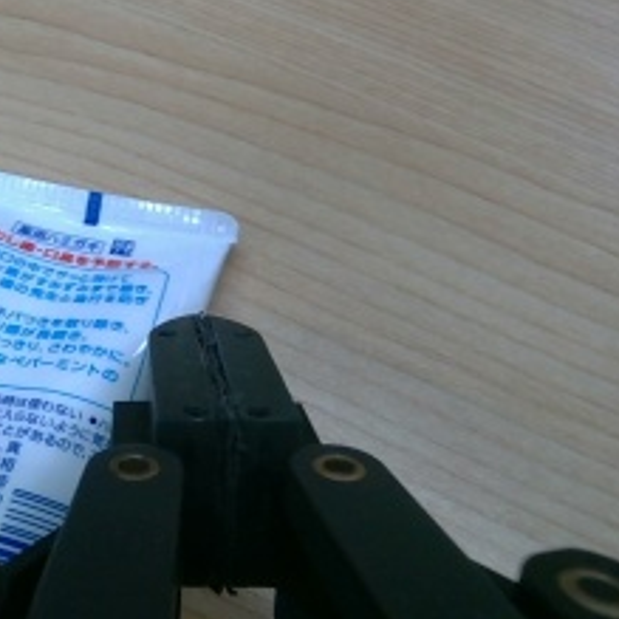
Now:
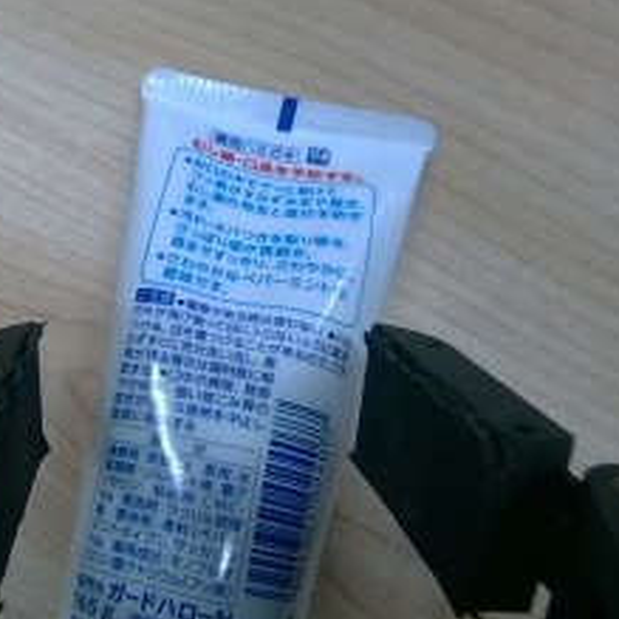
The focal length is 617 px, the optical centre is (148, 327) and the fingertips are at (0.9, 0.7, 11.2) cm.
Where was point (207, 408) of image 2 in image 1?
out of view
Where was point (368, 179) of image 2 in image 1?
[164, 267]
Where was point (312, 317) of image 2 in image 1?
[72, 400]
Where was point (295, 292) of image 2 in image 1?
[60, 374]
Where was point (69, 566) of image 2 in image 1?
out of view
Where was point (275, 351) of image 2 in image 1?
[23, 435]
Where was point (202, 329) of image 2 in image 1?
out of view
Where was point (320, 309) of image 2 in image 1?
[83, 391]
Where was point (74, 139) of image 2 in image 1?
out of view
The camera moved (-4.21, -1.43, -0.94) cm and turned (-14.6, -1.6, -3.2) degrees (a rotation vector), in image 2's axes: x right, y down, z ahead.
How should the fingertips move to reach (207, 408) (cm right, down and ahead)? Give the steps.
Same point in image 1: out of view, so can't triangulate
Depth by eye ≈ 11.5 cm
Right of the camera = (x - centre x) * depth / focal length = (207 - 148) * 11.5 / 617 = 1.1 cm
Down from the camera = (y - centre y) * depth / focal length = (408 - 327) * 11.5 / 617 = 1.5 cm
From the fingertips = (right, down, depth) - fingertips = (1.1, 1.5, 11.5) - (0.9, 0.7, 11.2) = (0.2, 0.8, 0.3) cm
Between the fingers? yes
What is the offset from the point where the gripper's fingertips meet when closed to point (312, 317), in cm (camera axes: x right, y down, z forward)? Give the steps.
Same point in image 1: (72, 400)
Lens distortion: small
With the camera's turn undone = (72, 400) rotated by (14.6, 1.6, 3.2) degrees = (90, 238)
Parallax in x = 90 - 312 = -222 px
Pixels from centre = 90 - 148 = -58 px
Depth = (focal length * move right - pixels from centre * move ahead) / parallax = (617 * (-4.21) - (-58) * (-0.94)) / (-222) = (-2597.57 - 54.52) / (-222) = -2652.09 / (-222) = 11.9 cm
Right of the camera = (x - centre x) * depth / focal length = (312 - 148) * 11.9 / 617 = 3.2 cm
Down from the camera = (y - centre y) * depth / focal length = (317 - 327) * 11.9 / 617 = -0.2 cm
From the fingertips = (right, down, depth) - fingertips = (3.2, -0.2, 11.9) - (0.9, 0.7, 11.2) = (2.3, -0.9, 0.7) cm
Between the fingers? maybe
